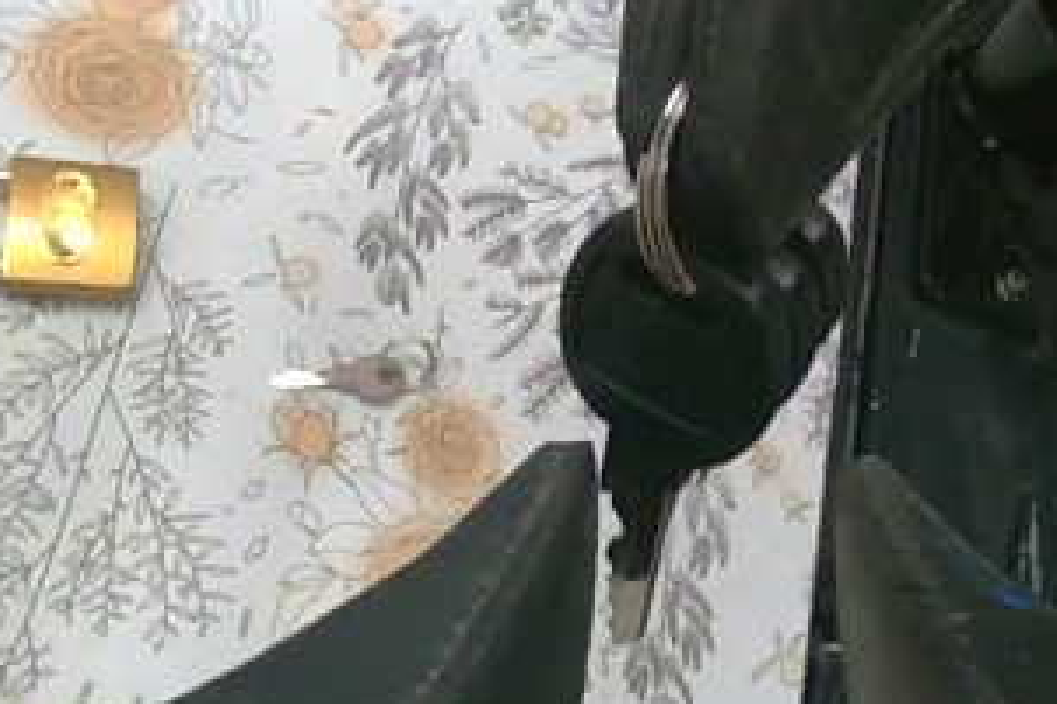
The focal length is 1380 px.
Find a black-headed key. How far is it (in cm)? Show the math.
Location: (687, 380)
Endpoints: (561, 326), (751, 444)
Size in pixels = √((751 - 561)² + (444 - 326)²) = 224 px
Actual size ≈ 2.0 cm
Depth = focal length × actual size / size in pixels = 1380 × 2.0 / 224 = 12.3 cm
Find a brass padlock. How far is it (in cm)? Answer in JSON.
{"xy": [71, 211], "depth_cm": 35.0}
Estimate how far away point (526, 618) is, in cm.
11.0
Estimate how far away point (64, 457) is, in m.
0.33
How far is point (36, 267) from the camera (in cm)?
34.2
